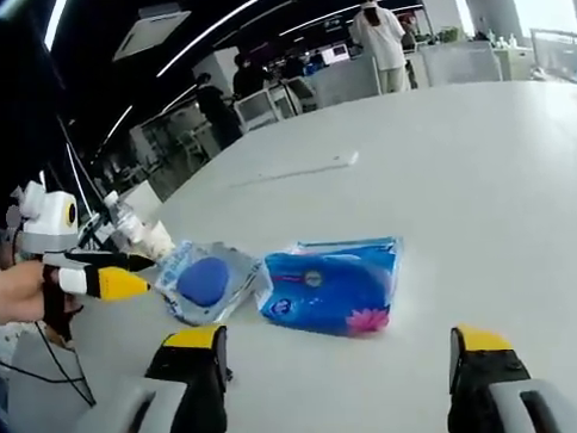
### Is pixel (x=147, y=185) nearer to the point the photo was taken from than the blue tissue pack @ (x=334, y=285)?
no

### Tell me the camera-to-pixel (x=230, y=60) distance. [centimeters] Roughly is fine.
476

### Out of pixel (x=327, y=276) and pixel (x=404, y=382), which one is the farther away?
pixel (x=327, y=276)

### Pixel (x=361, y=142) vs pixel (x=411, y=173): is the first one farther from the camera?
yes

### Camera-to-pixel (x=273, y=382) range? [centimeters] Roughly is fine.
18

